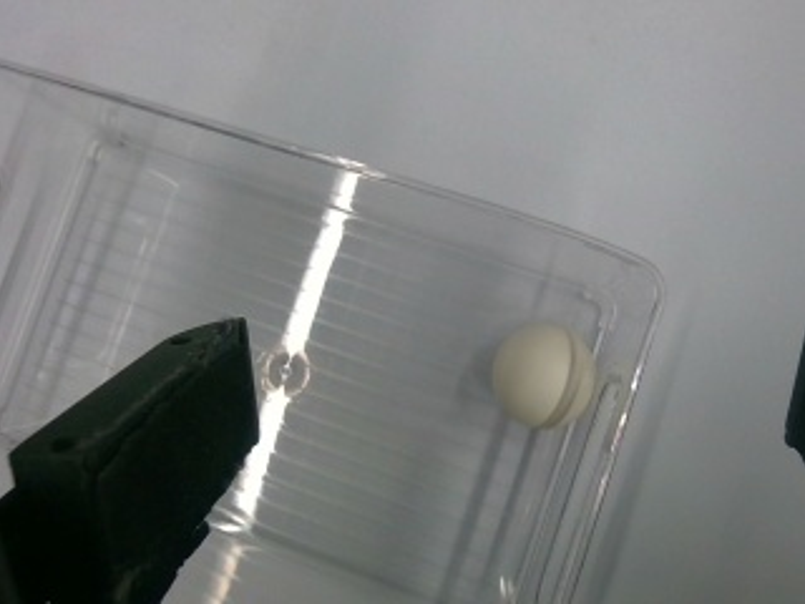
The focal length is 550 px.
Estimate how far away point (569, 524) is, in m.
0.24
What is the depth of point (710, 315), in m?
0.24
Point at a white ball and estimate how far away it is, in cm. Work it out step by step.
Position in the image: (544, 366)
Endpoints: (544, 325), (544, 426)
Apparent size = 426 - 325 = 101 px
Physical size ≈ 3.7 cm
Distance from the camera = focal length × physical size / apparent size = 550 × 3.7 / 101 = 20.1 cm
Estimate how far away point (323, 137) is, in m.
0.26
